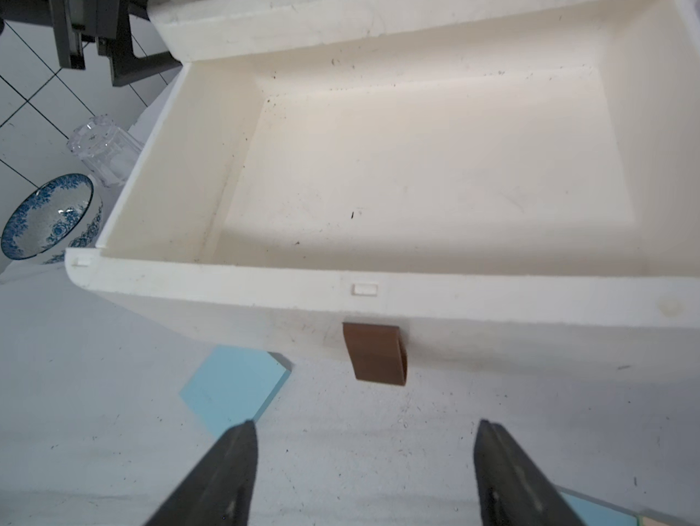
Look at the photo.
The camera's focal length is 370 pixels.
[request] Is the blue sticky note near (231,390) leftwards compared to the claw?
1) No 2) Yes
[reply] 2
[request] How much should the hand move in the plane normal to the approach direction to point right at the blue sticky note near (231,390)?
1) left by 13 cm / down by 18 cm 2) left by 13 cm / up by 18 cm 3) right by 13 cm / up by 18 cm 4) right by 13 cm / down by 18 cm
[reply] 1
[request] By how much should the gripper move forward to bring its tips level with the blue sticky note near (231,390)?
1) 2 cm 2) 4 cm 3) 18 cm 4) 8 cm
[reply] 3
